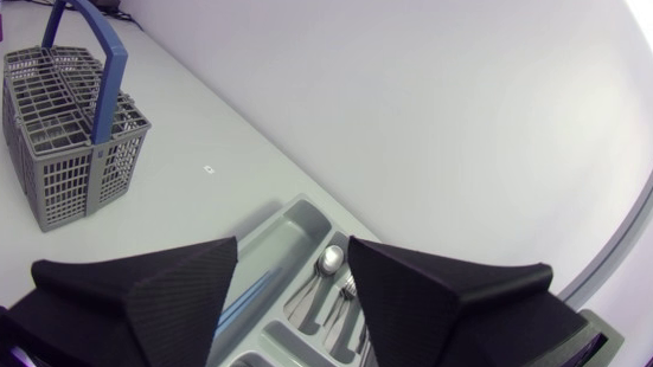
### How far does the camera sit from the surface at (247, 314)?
The camera is separated from the surface at (247, 314) by 29.4 cm.

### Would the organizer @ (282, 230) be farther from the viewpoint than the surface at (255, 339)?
Yes.

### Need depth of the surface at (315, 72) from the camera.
Measured from the camera, the surface at (315, 72) is 61.8 cm away.

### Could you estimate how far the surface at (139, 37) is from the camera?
The surface at (139, 37) appears at a camera distance of 63.3 cm.

